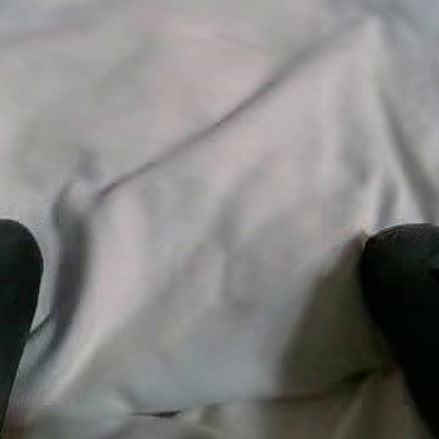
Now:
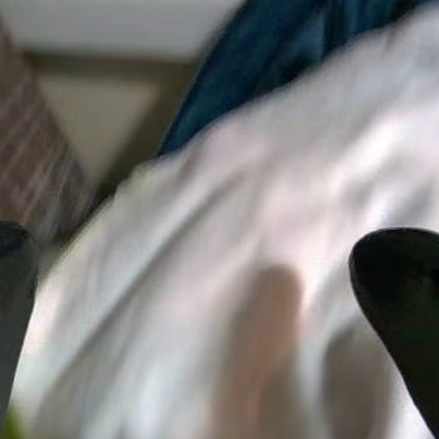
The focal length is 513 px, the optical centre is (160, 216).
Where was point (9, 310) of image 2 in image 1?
on the gripper
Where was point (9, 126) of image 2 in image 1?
out of view
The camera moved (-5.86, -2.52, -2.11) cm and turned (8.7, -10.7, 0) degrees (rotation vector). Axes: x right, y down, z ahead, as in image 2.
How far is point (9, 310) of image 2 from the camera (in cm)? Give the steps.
Match in image 1: it moves with the camera, so can't triangulate
Depth: about 8.7 cm
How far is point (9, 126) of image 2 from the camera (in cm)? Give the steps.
Match in image 1: out of view, so can't triangulate
Depth: about 28.7 cm
